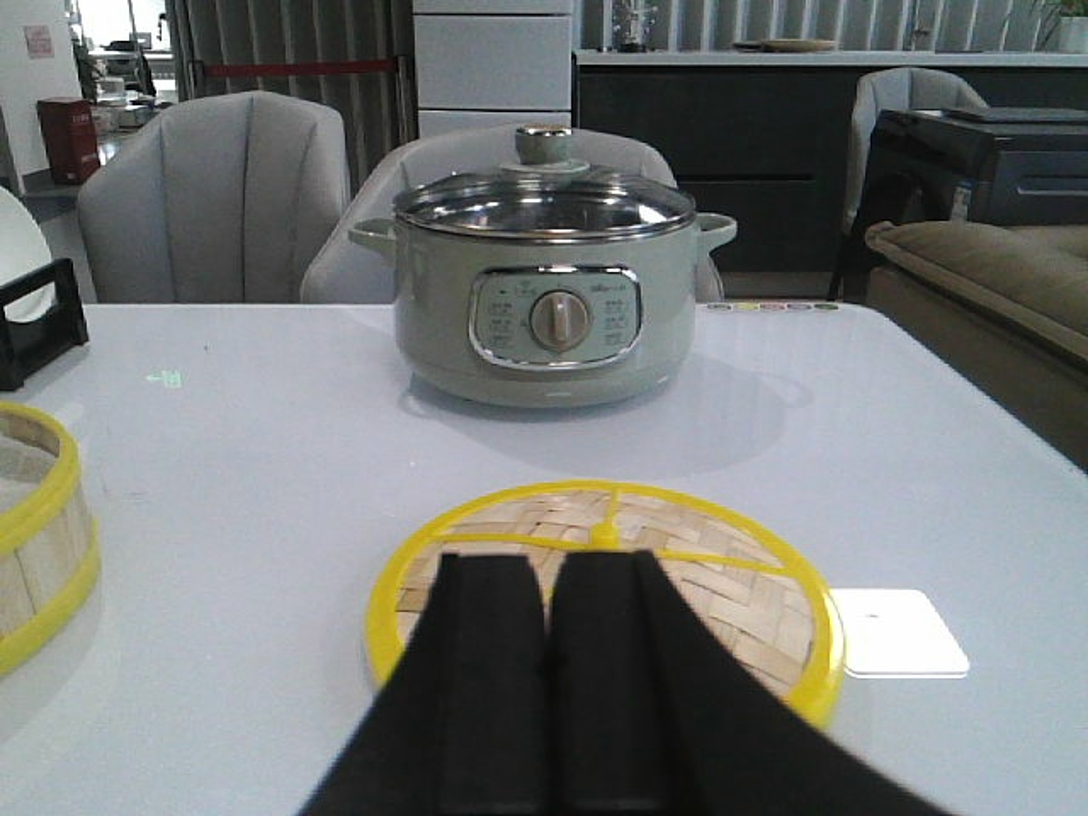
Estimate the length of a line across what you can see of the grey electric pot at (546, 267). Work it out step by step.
Actual size ≈ 25.2 cm
Opposite edges: (396, 200), (684, 357)
Size in the image = √((684 − 396)² + (357 − 200)²) = 328 px
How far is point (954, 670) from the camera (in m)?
0.382
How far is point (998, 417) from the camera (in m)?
0.634
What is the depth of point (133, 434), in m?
0.595
